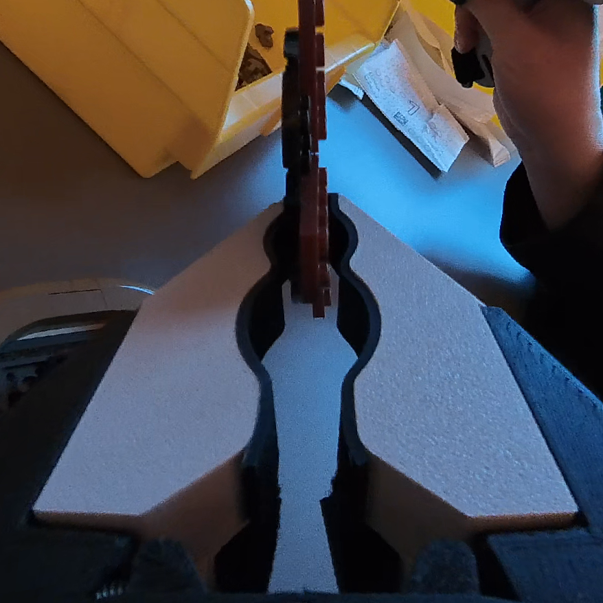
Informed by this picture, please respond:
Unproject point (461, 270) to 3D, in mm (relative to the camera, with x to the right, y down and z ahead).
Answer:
(109, -23, 369)

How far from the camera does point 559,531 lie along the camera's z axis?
6.5 cm

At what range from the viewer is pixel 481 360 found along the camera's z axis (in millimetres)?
85

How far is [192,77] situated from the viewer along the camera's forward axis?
194 mm

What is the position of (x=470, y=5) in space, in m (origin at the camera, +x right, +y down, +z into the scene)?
(0.093, -0.163, 0.286)

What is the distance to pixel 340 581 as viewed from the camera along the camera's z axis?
0.208 meters

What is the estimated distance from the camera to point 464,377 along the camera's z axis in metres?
0.083

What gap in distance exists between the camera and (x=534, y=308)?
15.57 inches

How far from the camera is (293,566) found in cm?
20.1

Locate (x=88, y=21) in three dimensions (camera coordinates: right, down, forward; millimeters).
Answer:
(-80, -107, 202)

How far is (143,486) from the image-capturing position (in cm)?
7.0

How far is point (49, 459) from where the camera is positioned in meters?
0.074
